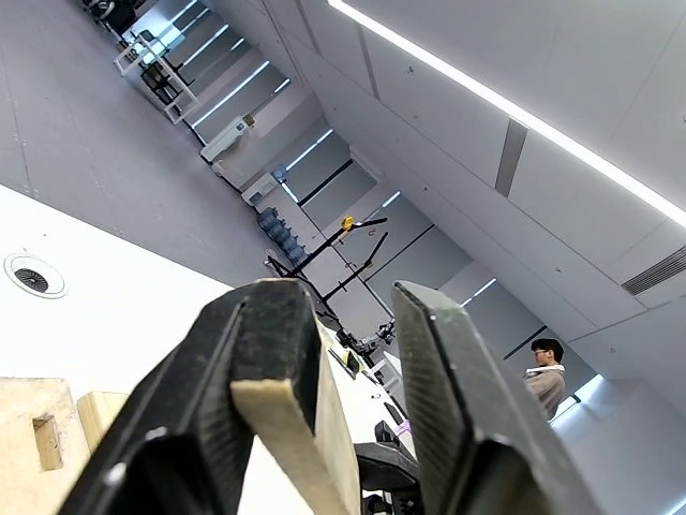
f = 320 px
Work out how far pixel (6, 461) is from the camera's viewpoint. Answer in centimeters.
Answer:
About 18.0 centimeters.
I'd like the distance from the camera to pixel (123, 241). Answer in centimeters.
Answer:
About 49.8 centimeters.
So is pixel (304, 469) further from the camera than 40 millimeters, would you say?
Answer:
Yes.
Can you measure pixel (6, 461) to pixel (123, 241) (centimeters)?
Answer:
About 38.2 centimeters.
